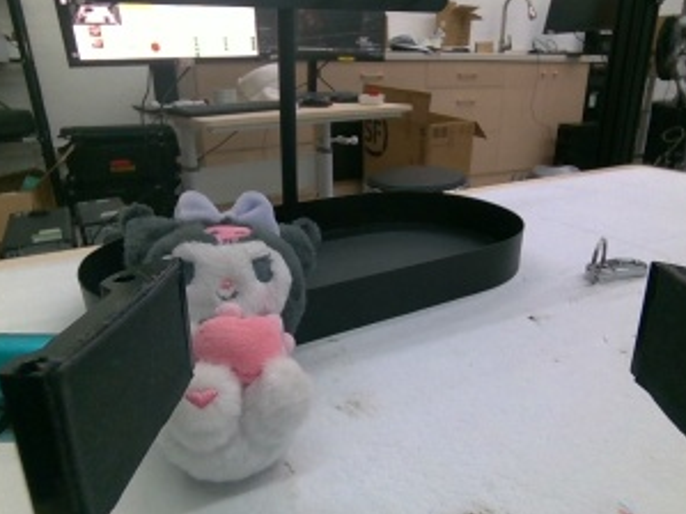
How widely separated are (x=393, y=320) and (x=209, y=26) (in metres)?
1.59

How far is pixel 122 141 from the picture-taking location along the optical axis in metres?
2.52

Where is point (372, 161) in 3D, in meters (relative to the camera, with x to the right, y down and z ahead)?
(0.162, -0.504, 2.628)

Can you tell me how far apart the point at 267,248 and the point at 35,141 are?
9.288 feet

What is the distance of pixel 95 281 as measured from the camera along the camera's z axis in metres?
0.29

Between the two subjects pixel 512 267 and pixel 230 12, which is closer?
pixel 512 267

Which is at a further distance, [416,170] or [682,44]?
[682,44]

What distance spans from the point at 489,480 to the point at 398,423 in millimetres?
41

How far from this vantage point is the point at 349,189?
2.85 m

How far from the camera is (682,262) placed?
352 millimetres

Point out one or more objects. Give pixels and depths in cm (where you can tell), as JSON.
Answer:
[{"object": "doll", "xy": [230, 349], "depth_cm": 15.6}, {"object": "tray", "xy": [416, 258]}]

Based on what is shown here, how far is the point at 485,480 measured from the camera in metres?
0.17

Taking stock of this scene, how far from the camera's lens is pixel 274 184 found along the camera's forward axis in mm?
2046

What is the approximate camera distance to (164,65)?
1635mm

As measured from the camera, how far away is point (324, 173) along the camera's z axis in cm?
202.7

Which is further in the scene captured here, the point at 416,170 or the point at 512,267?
the point at 416,170

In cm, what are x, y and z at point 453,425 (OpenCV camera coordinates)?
(4.3, 6.6, 19.3)

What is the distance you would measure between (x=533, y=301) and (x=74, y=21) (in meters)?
1.55
